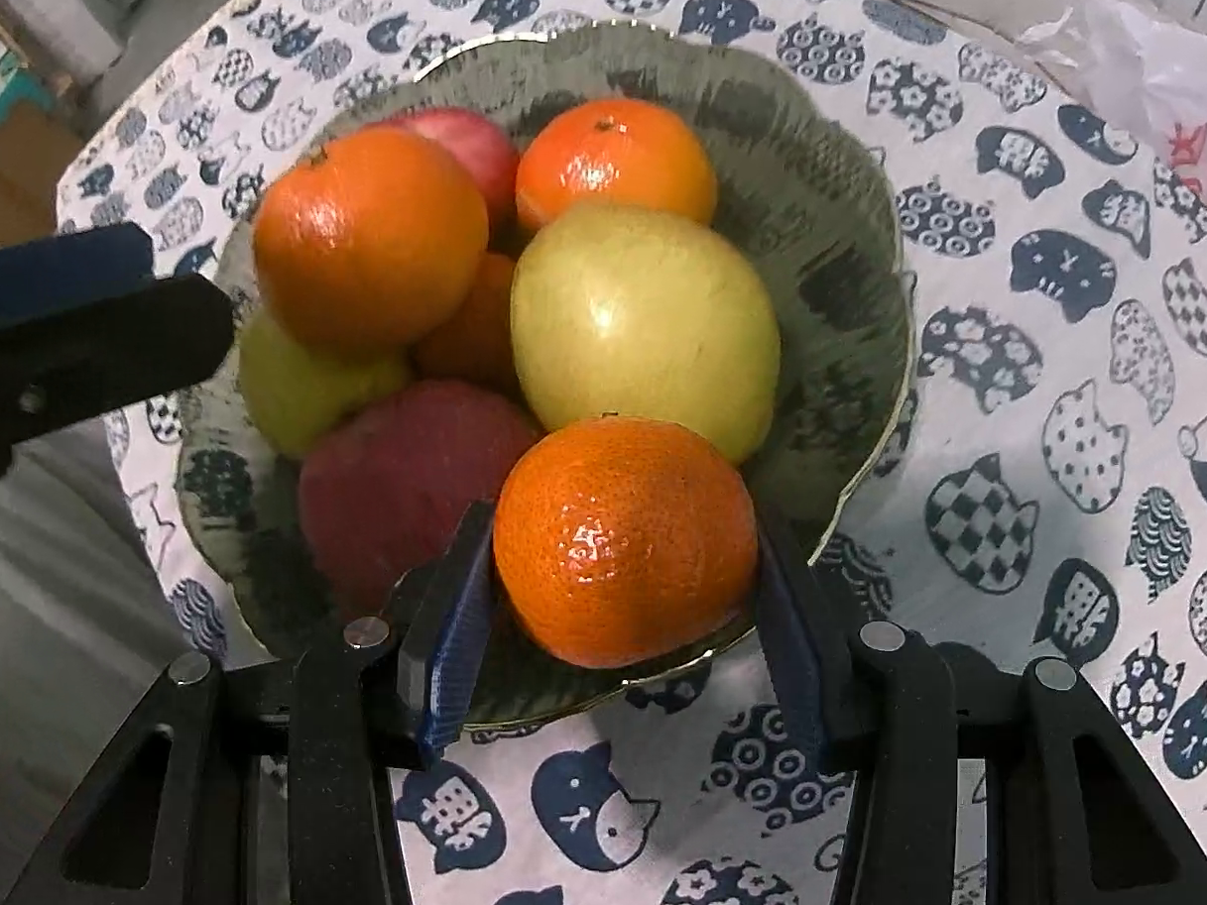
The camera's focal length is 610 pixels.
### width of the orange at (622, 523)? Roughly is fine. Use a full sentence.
The width across the orange at (622, 523) works out to 4 cm.

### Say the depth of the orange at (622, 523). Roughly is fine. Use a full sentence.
The camera is separated from the orange at (622, 523) by 9 cm.

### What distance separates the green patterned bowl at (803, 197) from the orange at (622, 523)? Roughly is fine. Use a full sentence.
The distance separating the green patterned bowl at (803, 197) and the orange at (622, 523) is roughly 14 cm.

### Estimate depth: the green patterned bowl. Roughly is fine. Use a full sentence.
From where the picture was taken, the green patterned bowl is about 19 cm away.

